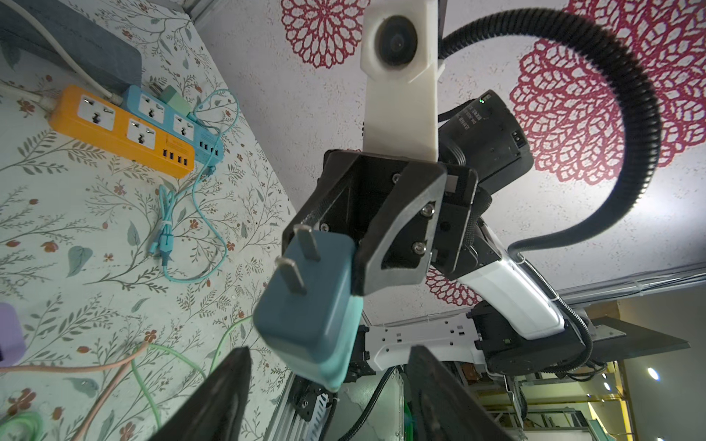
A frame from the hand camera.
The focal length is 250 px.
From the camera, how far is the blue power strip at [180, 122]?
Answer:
The blue power strip at [180, 122] appears at a camera distance of 407 mm.
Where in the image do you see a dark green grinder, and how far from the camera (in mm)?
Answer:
I can't find the dark green grinder in this picture.
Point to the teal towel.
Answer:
I don't see any teal towel in this image.
